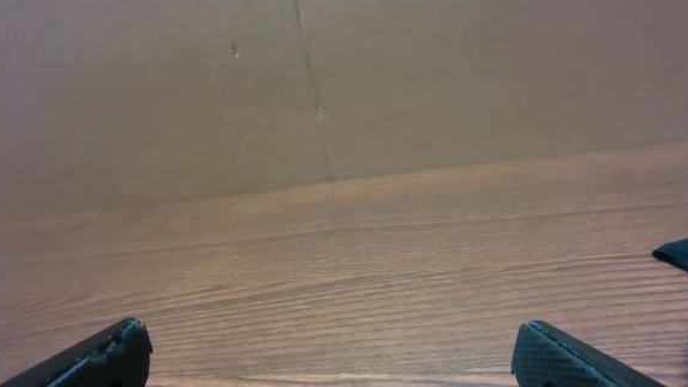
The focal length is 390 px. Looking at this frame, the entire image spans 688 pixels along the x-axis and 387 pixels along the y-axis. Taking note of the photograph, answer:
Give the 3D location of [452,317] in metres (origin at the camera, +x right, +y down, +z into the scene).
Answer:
(0.093, 0.106, 0.338)

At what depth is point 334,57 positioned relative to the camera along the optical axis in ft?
1.82

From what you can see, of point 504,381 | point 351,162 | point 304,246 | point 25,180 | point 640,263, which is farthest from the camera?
point 25,180

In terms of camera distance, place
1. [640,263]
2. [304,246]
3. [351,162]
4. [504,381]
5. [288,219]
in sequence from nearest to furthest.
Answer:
[504,381], [640,263], [304,246], [288,219], [351,162]

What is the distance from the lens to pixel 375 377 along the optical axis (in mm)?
297

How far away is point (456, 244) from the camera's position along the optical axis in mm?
431

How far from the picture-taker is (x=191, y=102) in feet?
1.97

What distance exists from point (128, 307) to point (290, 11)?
0.42m

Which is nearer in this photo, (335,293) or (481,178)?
(335,293)

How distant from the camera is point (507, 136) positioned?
0.59 m

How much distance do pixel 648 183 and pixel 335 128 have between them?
40.8cm

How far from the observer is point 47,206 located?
71.5 centimetres

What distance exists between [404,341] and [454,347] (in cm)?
3.9

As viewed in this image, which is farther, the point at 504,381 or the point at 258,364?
the point at 258,364

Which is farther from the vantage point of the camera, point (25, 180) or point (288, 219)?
point (25, 180)

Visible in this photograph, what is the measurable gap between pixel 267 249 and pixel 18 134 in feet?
1.70

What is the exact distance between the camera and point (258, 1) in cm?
52.8

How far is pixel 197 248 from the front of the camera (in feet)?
1.72

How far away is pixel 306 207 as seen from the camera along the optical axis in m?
0.58

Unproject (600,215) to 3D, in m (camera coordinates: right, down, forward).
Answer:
(0.280, 0.025, 0.435)

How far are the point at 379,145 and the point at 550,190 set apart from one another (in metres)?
0.24

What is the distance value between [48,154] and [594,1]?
0.86 metres

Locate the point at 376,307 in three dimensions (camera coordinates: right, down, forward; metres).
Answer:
(0.030, 0.106, 0.364)
